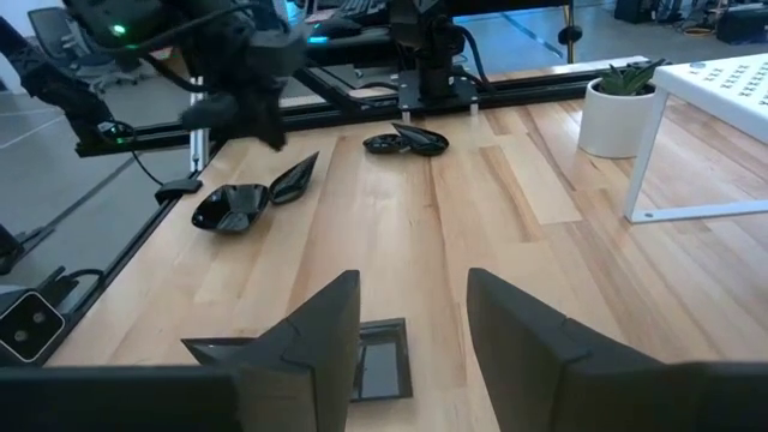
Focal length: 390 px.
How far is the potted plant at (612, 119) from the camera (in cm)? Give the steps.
Actual size ~ 9.9 cm
Edge pixels: (602, 156), (627, 69)
Size in pixels = sqrt((627 - 602)**2 + (156 - 69)**2) = 91 px
Distance from the camera = focal length * actual size / size in pixels = 390 * 9.9 / 91 = 42.4 cm
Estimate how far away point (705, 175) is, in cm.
40.5
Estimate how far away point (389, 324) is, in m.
0.296
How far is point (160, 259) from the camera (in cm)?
41.4
